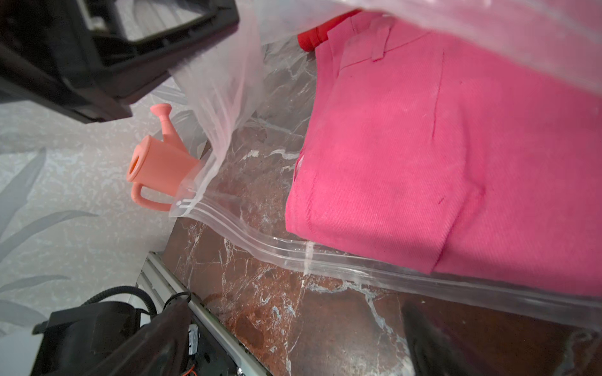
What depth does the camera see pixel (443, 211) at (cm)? Relative to the camera, pixel (443, 211) sits at a depth of 14.3 cm.
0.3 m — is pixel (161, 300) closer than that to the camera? no
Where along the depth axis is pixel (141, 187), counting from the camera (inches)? Pixel (141, 187) has a depth from the camera of 16.1 in.
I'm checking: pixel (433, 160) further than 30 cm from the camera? no
